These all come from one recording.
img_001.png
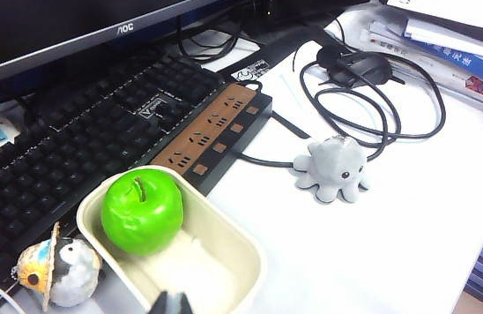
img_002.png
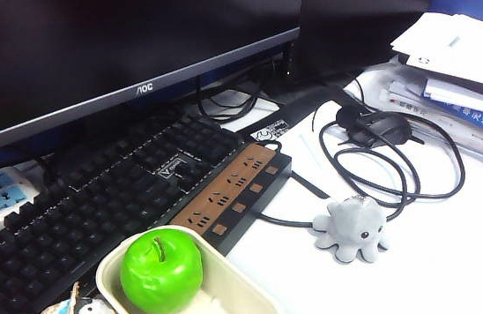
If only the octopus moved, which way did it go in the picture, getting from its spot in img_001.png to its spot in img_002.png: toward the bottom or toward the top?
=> toward the bottom
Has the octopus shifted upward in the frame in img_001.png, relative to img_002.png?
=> yes
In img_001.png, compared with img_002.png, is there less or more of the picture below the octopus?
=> more
